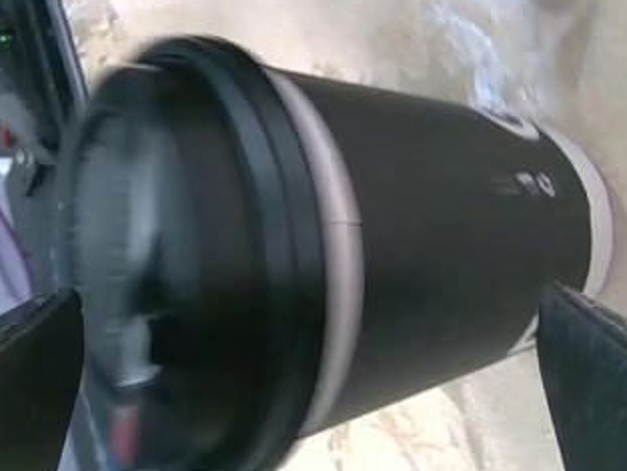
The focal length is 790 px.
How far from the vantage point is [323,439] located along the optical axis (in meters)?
0.31

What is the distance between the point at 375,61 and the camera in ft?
0.88

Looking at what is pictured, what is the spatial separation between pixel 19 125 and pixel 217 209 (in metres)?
0.05

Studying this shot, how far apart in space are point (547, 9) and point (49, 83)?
0.40 m

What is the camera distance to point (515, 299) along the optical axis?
168 millimetres

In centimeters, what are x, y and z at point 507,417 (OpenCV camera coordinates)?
(5.7, 5.3, 23.2)

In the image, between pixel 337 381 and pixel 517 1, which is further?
pixel 517 1

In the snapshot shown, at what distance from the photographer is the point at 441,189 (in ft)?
0.51

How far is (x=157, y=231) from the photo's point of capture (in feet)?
0.42

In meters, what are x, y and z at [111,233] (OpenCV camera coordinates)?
(-0.036, 0.000, 0.142)

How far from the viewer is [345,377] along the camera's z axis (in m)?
0.14

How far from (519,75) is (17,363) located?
15.8 cm

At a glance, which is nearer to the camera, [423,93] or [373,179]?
[373,179]

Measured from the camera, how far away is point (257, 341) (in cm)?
12.6

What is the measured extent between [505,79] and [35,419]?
0.16 m

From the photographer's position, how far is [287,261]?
0.12 meters

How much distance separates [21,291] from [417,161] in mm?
506

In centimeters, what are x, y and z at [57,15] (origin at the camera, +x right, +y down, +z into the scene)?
(-17.3, -14.9, 52.5)

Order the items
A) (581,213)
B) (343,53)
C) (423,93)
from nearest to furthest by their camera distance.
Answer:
(581,213)
(423,93)
(343,53)

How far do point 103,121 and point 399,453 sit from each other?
0.565ft

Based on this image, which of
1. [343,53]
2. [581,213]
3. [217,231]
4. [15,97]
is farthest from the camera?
[343,53]

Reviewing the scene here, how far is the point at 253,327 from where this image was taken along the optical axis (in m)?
0.12
